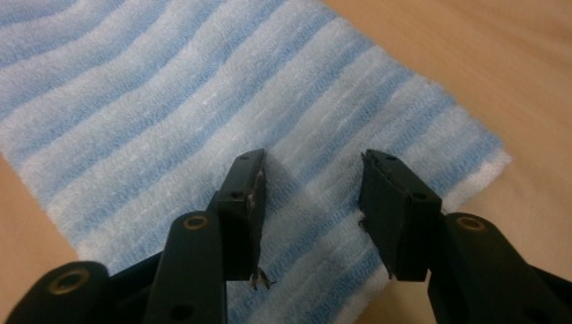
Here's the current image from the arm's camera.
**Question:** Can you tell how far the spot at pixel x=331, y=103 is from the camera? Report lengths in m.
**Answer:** 0.112 metres

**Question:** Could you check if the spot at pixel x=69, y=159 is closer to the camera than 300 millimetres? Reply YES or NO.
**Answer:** YES

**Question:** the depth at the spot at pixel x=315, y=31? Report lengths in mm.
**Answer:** 125 millimetres

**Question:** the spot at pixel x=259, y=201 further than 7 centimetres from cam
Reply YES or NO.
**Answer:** YES

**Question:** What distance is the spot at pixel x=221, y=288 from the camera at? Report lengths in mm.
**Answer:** 54 millimetres

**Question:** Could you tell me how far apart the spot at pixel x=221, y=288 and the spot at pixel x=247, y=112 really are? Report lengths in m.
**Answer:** 0.075 metres

